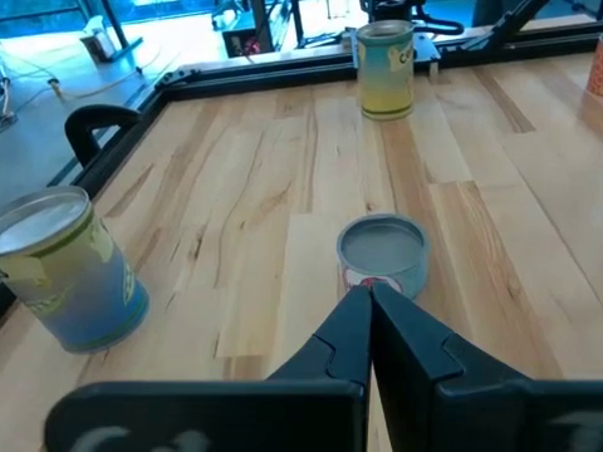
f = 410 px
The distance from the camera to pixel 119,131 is 55.9 cm.
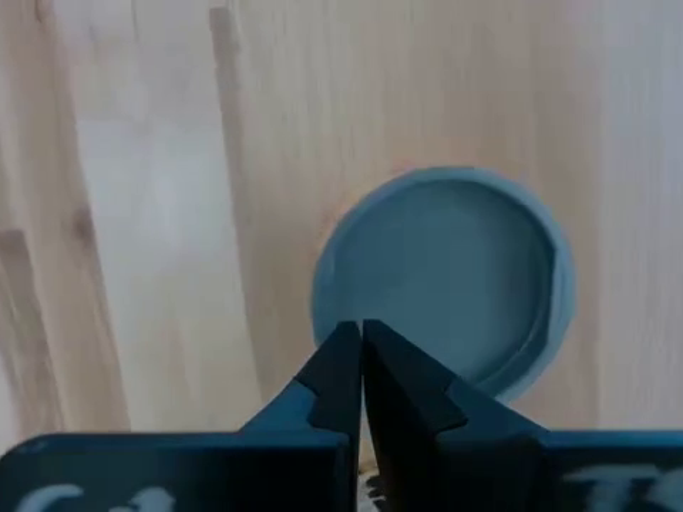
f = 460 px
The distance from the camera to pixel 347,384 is 7.3 cm.
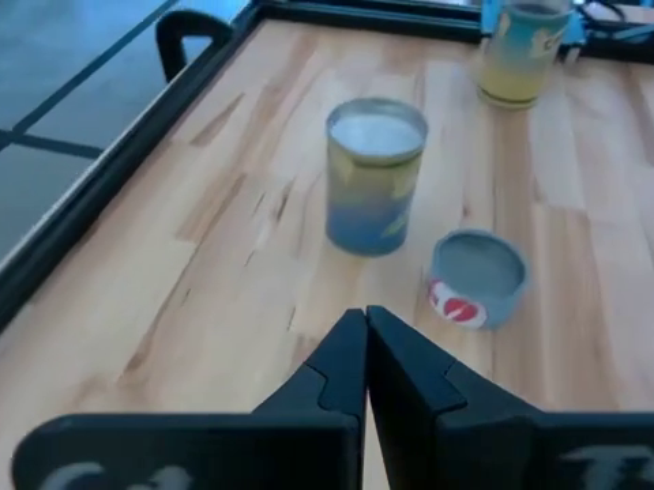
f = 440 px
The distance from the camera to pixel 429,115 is 47.6 cm.
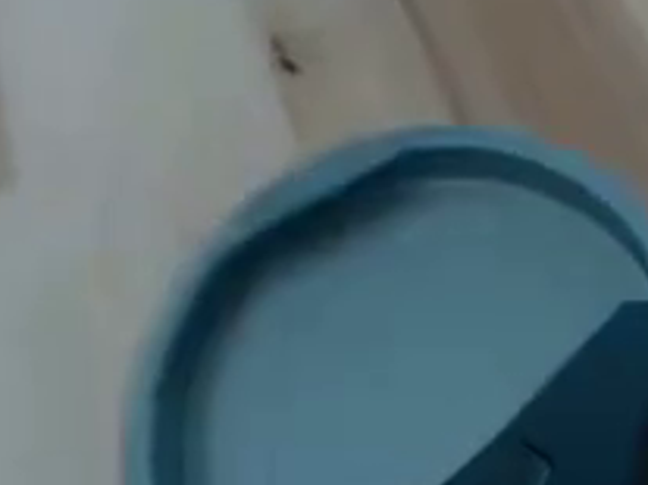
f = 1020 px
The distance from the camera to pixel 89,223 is 19.1 cm.
